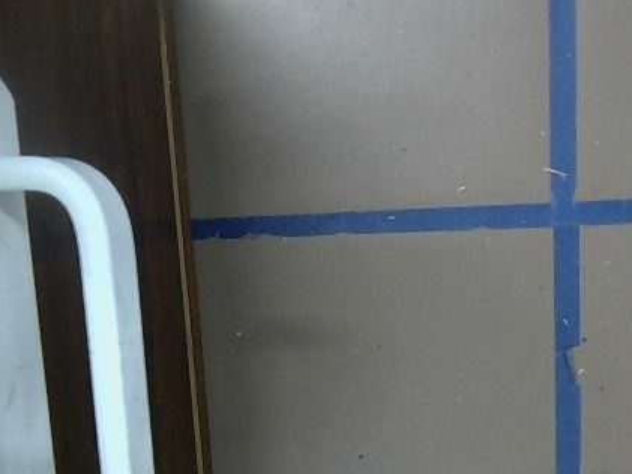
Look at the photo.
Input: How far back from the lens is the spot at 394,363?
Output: Around 30.1 centimeters.
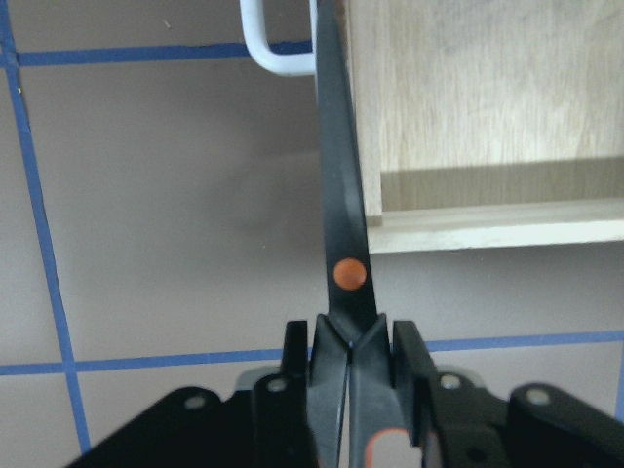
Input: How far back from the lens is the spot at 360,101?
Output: Around 23.2 centimeters.
